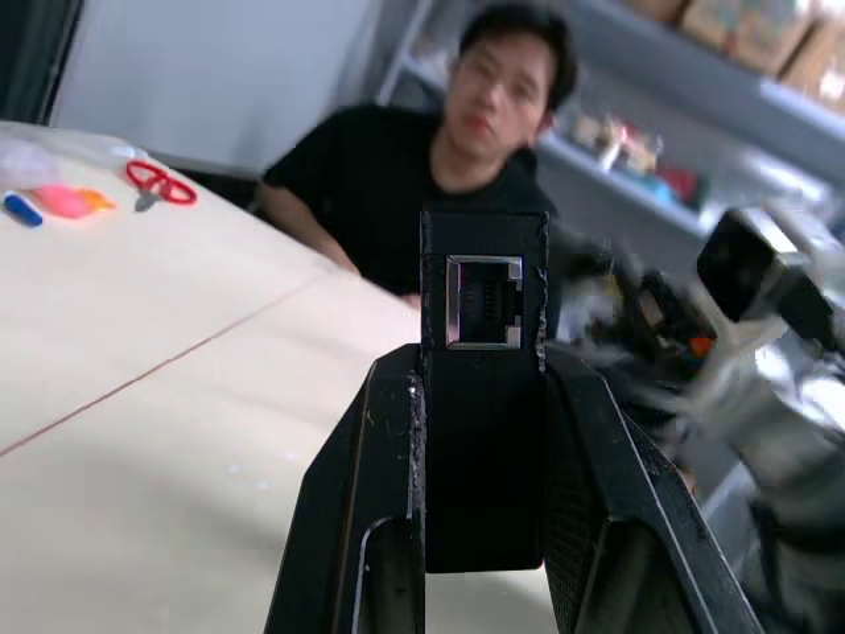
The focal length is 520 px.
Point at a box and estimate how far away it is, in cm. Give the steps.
Position in the image: (758, 33)
Edges: (693, 38), (804, 38)
Span in pixels = 804 - 693 = 111 px
Real span ≈ 21.2 cm
Distance from the camera = focal length × real span / span in pixels = 520 × 21.2 / 111 = 99.3 cm
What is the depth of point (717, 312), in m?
0.228
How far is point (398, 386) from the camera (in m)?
0.080
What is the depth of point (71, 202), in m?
0.468
